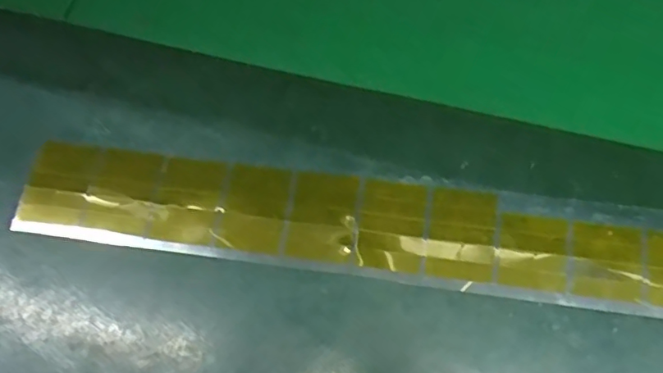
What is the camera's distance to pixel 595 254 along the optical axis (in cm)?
22.6

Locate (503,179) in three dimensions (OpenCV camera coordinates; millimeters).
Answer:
(81, -3, 244)

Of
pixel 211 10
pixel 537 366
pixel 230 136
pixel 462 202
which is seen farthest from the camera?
pixel 211 10

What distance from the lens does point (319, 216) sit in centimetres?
24.4

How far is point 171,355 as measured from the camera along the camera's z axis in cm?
22.7

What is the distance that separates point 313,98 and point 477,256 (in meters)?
0.110

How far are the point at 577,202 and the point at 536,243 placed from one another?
2.9 centimetres

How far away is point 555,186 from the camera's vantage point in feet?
0.787

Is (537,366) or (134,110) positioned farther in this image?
(134,110)

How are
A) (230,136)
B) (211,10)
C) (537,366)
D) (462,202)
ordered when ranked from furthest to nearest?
(211,10) → (230,136) → (462,202) → (537,366)

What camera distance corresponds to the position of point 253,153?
10.26 inches

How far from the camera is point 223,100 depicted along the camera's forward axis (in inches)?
10.76

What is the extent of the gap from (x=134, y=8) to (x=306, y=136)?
2.108 ft

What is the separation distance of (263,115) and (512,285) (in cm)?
14.4

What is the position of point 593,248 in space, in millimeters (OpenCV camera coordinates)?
(117, 28, 227)

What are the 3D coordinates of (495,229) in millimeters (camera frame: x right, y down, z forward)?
(74, 19, 233)

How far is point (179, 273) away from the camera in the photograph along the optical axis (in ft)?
0.782

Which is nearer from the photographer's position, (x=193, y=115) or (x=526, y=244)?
(x=526, y=244)

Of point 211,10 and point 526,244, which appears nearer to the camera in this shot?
point 526,244

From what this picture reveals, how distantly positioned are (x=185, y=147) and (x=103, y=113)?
43mm

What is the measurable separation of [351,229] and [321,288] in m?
0.031

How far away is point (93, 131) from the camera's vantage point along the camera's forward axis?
261 millimetres

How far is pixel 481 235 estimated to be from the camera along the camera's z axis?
0.233m
